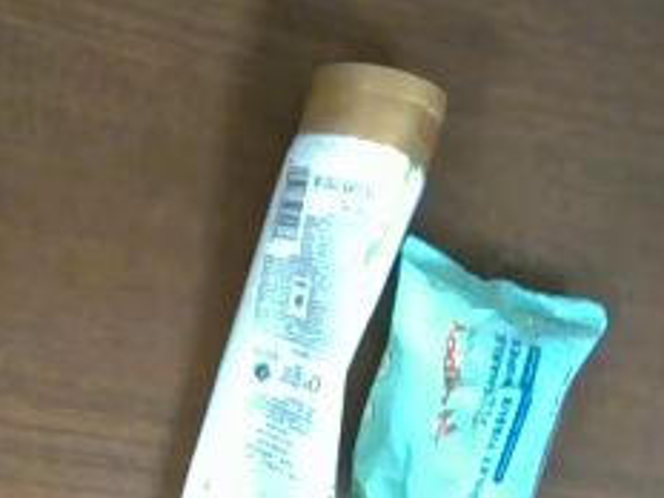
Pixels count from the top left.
<question>Say whether the point at column 324, row 121 sits closer to the lens than the point at column 556, row 247 does.
A) No
B) Yes</question>
<answer>B)</answer>
<question>What is the distance between the camera and the point at column 261, row 4?
A) 210 millimeters
B) 365 millimeters</question>
<answer>B)</answer>
<question>distance from camera to the point at column 393, row 44?
A) 376 millimeters
B) 539 millimeters</question>
<answer>A)</answer>
<question>Less than 700 millimeters between the lens and the point at column 359, row 476?
A) Yes
B) No</question>
<answer>A)</answer>
